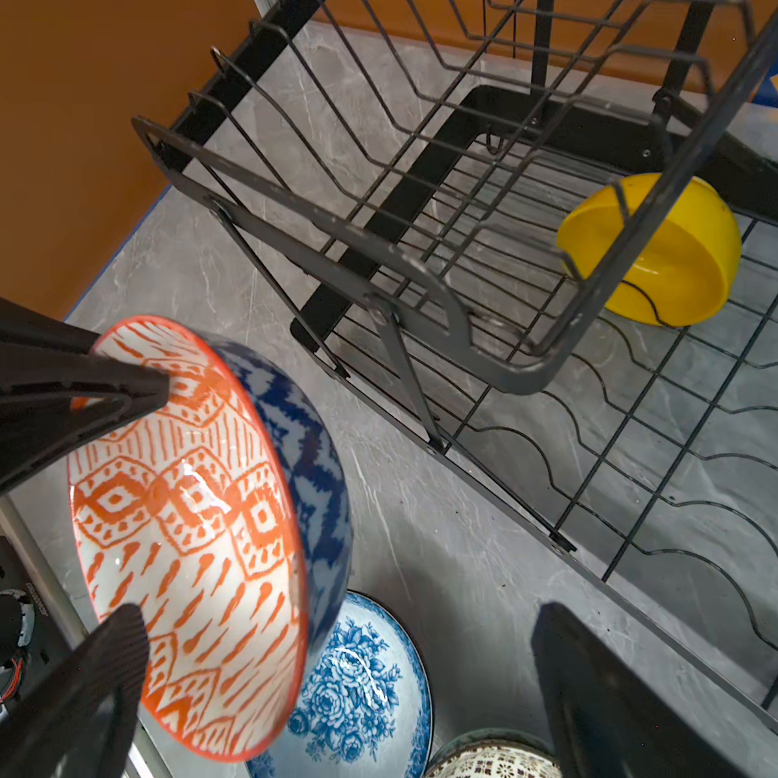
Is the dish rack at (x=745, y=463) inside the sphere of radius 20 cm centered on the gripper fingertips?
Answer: no
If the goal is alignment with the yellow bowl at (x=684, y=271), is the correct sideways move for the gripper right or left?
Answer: right
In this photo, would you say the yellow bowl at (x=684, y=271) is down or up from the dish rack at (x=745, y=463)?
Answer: up
